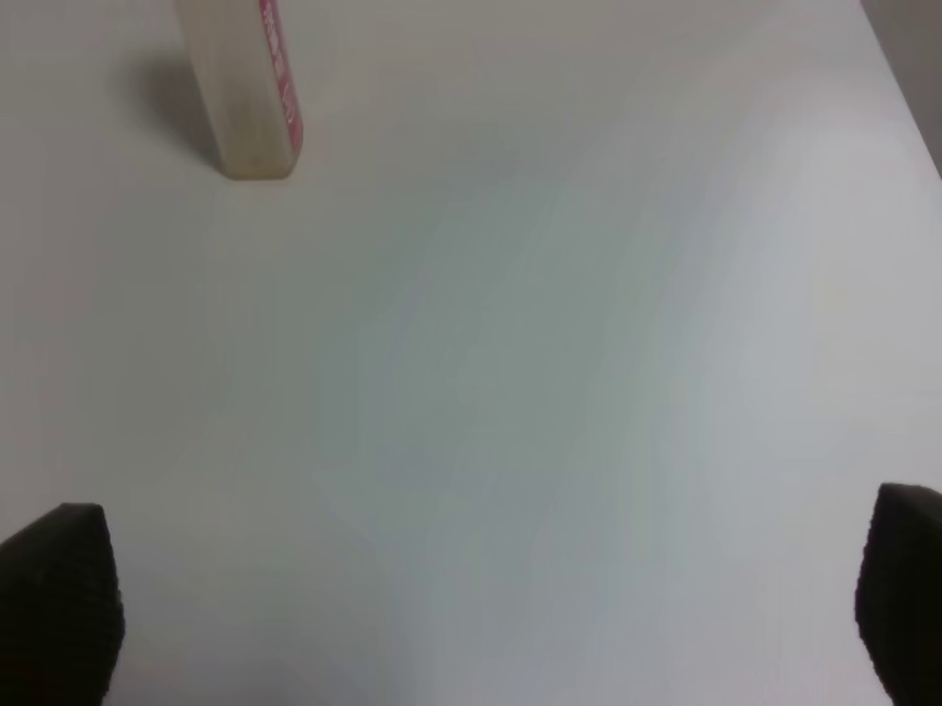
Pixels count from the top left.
fingertip aim correction toward the bottle: 12 cm left; 5 cm up
